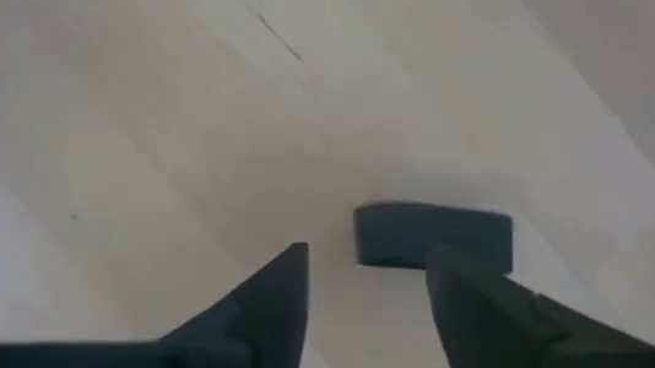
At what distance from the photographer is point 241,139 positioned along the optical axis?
0.148 m

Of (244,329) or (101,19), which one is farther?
(101,19)

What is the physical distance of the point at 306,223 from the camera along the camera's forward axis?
149 mm

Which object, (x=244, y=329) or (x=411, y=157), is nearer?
(x=244, y=329)

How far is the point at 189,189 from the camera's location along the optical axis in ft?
0.488

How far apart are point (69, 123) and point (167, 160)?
0.129ft

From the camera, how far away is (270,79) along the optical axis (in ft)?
0.482

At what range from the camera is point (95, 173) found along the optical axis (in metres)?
0.149

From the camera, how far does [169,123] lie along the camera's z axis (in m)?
0.148

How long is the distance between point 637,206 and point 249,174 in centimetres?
14.5

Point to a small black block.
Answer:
(433, 237)

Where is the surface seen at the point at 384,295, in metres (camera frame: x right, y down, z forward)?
(0.022, 0.042, 0.150)

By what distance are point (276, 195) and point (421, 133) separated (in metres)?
0.058

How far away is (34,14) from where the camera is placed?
0.146 metres

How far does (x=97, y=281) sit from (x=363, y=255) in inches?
4.04

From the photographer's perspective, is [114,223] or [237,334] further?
[114,223]

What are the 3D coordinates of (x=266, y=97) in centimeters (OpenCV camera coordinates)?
(-2.2, -3.2, 14.7)

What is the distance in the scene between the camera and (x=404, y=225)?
0.132m
